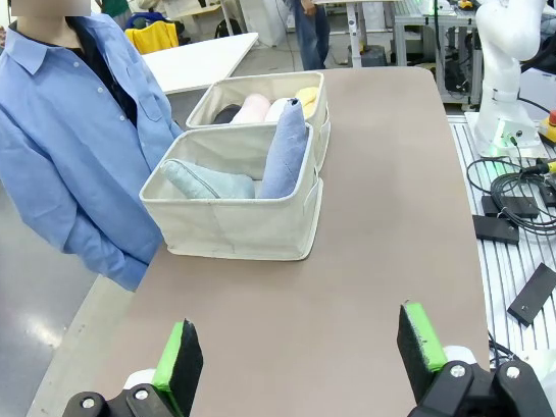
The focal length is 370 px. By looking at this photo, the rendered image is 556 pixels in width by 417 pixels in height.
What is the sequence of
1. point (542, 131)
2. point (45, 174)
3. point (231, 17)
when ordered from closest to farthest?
point (45, 174) → point (542, 131) → point (231, 17)

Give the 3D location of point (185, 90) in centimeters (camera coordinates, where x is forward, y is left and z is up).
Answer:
(135.2, 35.6, 46.1)

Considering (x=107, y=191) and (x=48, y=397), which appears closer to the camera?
(x=107, y=191)

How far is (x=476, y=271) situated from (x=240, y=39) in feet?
5.219

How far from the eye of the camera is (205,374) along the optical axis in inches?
19.76

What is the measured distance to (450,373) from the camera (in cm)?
8.7

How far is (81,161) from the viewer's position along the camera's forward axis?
604 millimetres

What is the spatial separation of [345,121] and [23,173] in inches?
28.86

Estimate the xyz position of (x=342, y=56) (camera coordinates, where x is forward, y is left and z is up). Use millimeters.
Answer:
(3548, -671, 1560)

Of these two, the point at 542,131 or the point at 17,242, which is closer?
the point at 542,131

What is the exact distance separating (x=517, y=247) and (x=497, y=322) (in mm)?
205

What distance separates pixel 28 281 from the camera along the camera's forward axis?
2.026 metres

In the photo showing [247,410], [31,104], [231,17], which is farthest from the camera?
[231,17]

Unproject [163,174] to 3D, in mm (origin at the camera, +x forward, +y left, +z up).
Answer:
(684, 219, 65)

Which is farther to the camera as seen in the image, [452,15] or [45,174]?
[452,15]

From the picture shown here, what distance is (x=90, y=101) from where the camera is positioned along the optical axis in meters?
0.593

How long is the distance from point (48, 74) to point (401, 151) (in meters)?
0.730

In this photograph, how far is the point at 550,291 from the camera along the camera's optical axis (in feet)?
1.967

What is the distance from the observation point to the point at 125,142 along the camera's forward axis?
2.199 ft

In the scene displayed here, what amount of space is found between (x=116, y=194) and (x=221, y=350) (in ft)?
1.206

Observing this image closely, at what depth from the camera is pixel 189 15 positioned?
406.6cm

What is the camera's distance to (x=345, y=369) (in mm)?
473

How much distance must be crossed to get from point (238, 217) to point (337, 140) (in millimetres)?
392
